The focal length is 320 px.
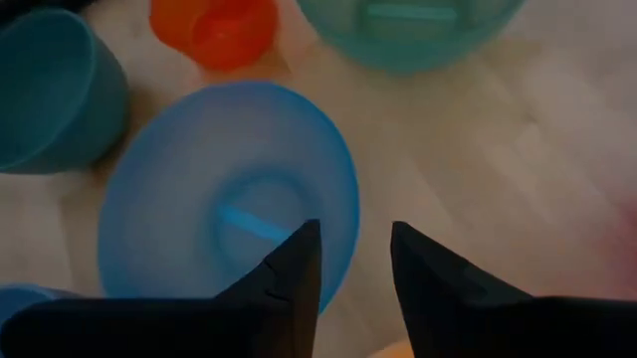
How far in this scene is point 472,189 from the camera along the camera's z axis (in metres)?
0.224

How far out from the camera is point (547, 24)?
0.244m

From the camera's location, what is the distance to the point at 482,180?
0.736 ft

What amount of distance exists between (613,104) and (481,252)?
0.444ft

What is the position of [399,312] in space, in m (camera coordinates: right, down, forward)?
(0.052, 0.088, 0.214)

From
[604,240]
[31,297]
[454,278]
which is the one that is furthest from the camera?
[31,297]

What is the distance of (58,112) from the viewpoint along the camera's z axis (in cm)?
32.3

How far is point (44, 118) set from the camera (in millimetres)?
320

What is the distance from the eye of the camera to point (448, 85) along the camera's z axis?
250 millimetres

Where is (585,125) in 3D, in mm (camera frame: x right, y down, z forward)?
(180, -38, 218)

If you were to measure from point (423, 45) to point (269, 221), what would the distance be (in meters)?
0.185

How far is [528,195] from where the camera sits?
215 millimetres

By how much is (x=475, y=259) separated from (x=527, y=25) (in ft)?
0.607

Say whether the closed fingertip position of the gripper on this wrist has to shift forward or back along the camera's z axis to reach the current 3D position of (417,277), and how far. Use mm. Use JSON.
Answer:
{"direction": "back", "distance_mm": 31}

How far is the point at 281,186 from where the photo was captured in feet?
0.854

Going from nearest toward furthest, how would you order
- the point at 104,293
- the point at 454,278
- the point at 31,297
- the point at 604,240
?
the point at 454,278 < the point at 604,240 < the point at 31,297 < the point at 104,293

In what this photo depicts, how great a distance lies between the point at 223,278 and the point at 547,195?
23.5cm

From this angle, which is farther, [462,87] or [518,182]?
[462,87]

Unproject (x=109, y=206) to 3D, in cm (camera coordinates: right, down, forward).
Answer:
(-14.5, 1.8, 22.1)

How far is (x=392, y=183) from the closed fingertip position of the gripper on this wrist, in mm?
138

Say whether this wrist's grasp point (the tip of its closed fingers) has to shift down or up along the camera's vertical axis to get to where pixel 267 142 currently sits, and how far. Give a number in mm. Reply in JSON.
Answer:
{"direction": "up", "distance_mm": 48}

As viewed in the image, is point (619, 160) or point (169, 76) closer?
point (619, 160)

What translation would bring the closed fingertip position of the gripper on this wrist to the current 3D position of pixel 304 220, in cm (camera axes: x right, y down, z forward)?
(-2.3, 1.1, 13.8)

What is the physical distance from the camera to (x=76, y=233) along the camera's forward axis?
0.981 ft

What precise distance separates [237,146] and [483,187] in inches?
7.26

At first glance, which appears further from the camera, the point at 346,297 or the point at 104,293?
the point at 104,293

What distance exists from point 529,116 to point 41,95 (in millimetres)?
442
